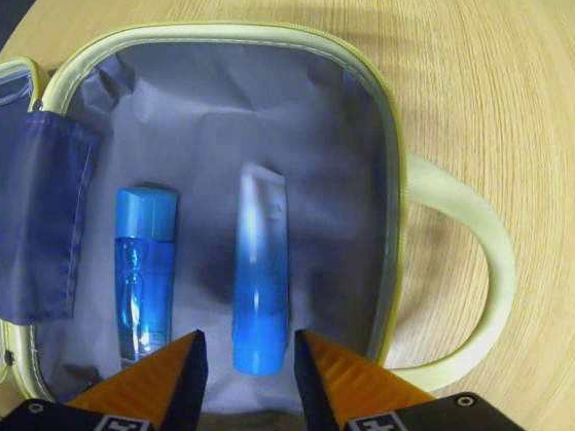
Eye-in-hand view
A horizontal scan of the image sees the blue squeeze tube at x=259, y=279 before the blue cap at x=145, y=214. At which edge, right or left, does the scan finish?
left
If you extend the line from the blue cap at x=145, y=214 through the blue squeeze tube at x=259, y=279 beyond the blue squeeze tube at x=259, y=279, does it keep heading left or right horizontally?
right
